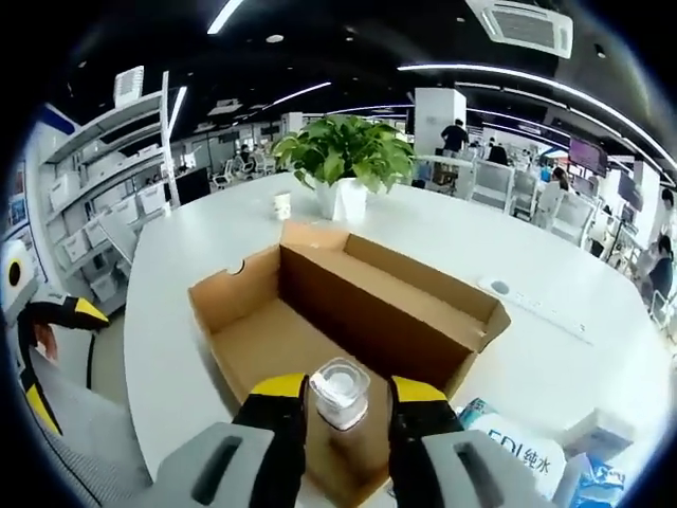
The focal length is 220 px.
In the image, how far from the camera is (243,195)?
3.414ft

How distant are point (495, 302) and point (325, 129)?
47.1 cm

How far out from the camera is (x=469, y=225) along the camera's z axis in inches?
23.69

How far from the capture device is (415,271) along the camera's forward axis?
13.83 inches

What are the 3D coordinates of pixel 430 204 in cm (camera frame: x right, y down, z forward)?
(30.2, -26.0, 76.8)

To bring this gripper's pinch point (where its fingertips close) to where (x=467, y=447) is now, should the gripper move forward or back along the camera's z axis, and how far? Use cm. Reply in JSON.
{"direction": "back", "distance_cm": 8.4}

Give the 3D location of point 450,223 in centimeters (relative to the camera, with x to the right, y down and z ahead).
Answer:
(30.3, -15.2, 61.2)

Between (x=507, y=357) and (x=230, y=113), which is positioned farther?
(x=230, y=113)

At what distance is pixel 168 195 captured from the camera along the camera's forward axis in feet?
5.023

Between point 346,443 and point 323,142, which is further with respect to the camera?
point 323,142

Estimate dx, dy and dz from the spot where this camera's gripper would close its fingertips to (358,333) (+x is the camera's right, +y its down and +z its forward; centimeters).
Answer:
(-0.1, 1.5, 12.9)

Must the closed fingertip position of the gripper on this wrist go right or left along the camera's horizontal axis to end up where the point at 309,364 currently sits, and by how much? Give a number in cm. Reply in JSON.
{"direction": "left", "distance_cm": 5.8}

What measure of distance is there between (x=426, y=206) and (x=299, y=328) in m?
0.648

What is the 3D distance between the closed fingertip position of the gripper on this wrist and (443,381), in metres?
0.111

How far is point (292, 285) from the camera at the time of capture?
33.1cm

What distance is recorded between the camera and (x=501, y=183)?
1716 millimetres

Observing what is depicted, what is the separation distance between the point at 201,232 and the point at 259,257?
1.745ft

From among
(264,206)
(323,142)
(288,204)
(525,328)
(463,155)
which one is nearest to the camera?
(525,328)

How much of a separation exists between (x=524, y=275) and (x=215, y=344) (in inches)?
23.17

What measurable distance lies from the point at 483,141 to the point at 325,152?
658.5cm

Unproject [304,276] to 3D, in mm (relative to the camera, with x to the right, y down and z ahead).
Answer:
(-61, 3, 298)

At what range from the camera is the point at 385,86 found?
4.089 metres

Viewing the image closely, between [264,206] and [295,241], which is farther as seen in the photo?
[264,206]

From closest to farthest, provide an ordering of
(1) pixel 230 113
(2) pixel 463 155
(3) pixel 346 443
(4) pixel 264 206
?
(3) pixel 346 443, (4) pixel 264 206, (2) pixel 463 155, (1) pixel 230 113

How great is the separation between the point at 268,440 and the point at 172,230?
1.008 m

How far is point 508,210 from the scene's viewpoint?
1805mm

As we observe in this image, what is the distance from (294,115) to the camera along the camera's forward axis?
5289 millimetres
